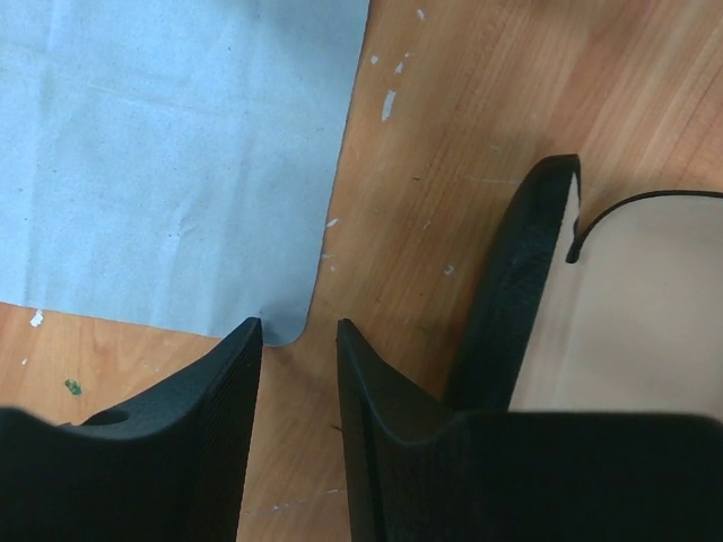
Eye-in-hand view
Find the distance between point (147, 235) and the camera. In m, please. 0.142 m
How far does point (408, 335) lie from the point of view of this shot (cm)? 16.1 cm
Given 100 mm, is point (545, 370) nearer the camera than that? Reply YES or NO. NO
